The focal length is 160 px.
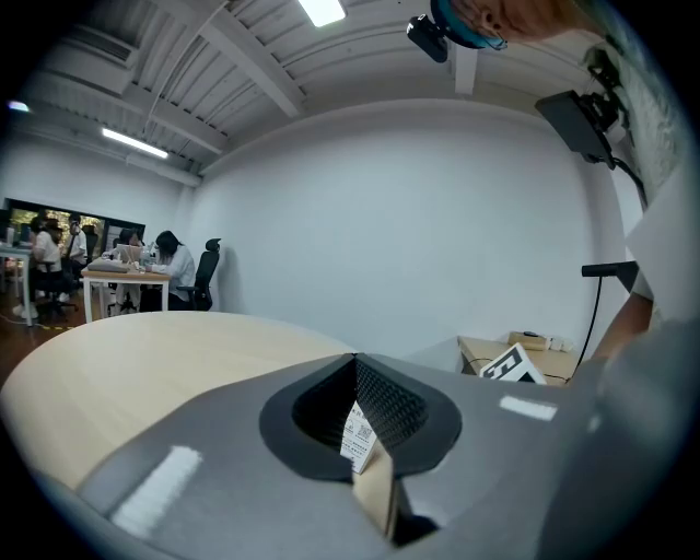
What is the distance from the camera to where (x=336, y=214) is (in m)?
1.223

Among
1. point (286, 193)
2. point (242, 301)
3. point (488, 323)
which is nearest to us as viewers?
point (488, 323)

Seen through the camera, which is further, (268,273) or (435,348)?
(268,273)

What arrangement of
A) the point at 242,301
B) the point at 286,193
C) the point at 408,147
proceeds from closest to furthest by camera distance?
the point at 408,147
the point at 286,193
the point at 242,301

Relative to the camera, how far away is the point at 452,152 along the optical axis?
0.921 m

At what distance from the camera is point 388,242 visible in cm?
109.0

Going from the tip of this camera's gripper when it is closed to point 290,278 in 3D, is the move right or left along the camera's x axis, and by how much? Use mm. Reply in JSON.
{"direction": "left", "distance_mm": 518}

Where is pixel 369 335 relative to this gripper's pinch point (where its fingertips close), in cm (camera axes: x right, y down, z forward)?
(12.6, 35.5, 101.4)

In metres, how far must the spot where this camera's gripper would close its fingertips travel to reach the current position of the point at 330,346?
0.525

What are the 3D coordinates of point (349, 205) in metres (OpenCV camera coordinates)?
(-0.005, -0.551, 1.188)

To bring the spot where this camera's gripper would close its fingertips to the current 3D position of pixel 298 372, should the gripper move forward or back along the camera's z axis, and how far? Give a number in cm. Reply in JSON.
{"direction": "back", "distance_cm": 2.5}

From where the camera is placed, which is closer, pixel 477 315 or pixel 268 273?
pixel 477 315

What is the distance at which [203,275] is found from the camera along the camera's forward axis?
1461mm

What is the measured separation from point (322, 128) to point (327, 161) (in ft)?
1.529

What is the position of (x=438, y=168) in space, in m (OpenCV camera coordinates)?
(0.623, -0.773, 0.965)

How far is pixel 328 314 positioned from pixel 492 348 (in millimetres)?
1099

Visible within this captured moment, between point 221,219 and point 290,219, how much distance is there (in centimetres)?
126.1

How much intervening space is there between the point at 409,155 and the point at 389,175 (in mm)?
227

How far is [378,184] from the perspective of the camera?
1.112 metres

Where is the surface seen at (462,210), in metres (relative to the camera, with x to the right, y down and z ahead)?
(0.738, -0.444, 0.923)

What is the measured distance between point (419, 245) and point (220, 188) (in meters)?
2.706

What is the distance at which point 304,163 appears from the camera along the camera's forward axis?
1.338 meters

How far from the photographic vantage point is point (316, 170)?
4.237 ft

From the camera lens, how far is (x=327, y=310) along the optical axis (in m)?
1.236

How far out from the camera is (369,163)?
1.135 meters

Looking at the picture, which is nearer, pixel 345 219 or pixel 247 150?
pixel 345 219

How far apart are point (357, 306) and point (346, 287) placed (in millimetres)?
162
